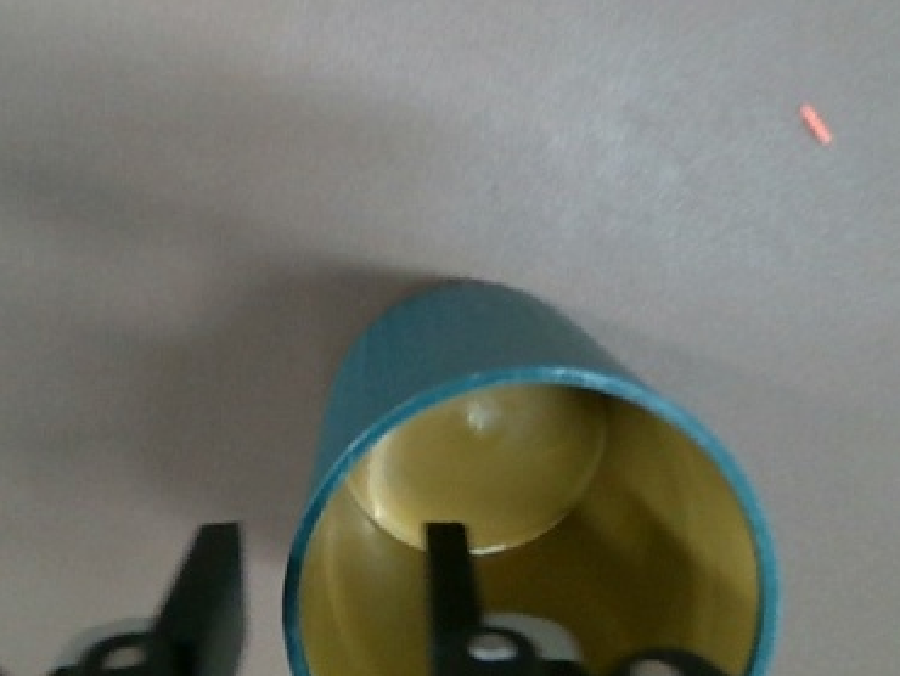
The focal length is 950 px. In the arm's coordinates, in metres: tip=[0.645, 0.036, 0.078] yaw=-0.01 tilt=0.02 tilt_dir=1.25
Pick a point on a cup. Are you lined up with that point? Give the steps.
Cup: at (451, 363)
Spot straight below the gripper: (330, 574)
Offset right in the picture ~ 0.021 m
Offset up in the picture ~ 0.037 m
Picture right, in the arm's axes = (cos(yaw), sin(yaw)) = (cos(-0.01), sin(-0.01)) = (1.000, -0.010)
Picture up, in the arm's axes = (-sin(yaw), cos(yaw)) = (0.010, 1.000)
Move = offset right * picture right + offset up * picture up = 0.021 * (1.000, -0.010) + 0.037 * (0.010, 1.000) = (0.021, 0.037) m
New position = tip + move = (0.645, 0.036) + (0.021, 0.037) = (0.666, 0.073) m
Length of the move = sqrt(0.021**2 + 0.037**2) = 0.043 m
Lined up (within 0.02 m)? 0.043 >= 0.02, so no
